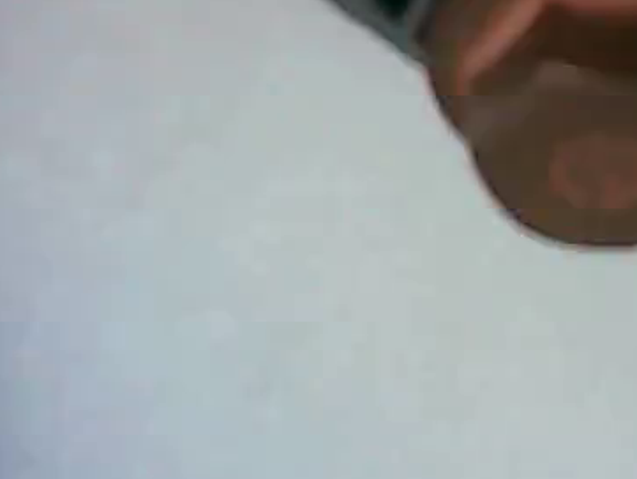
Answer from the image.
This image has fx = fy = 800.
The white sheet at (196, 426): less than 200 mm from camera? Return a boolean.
False
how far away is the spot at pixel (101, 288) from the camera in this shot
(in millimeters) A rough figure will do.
Approximately 295 mm.
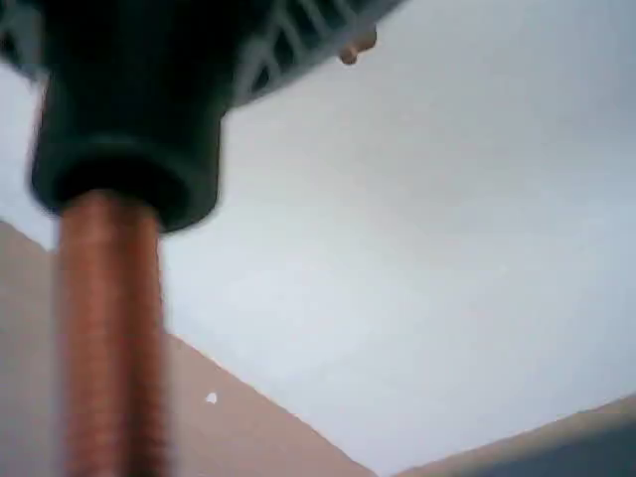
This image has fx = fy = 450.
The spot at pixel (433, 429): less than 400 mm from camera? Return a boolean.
True
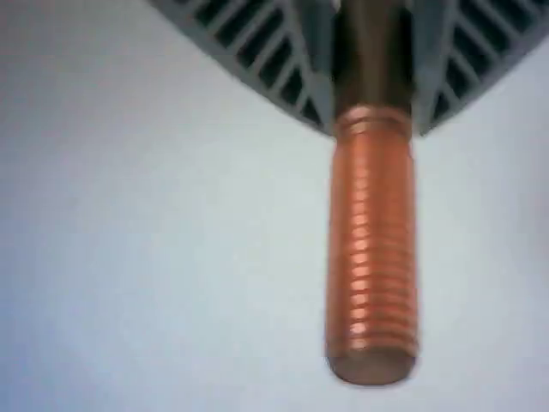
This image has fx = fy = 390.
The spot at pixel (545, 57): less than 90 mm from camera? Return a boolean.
False
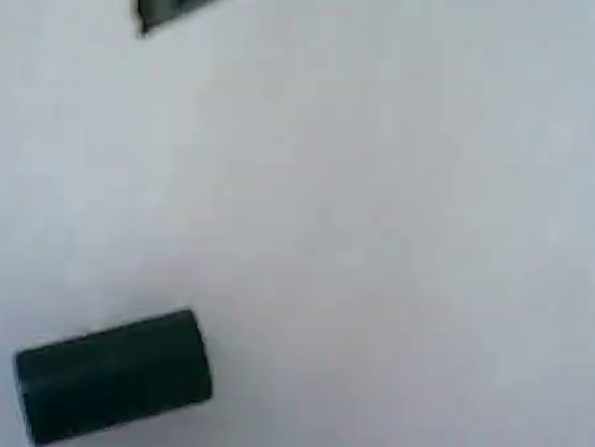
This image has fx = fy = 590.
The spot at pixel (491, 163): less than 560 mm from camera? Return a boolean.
True
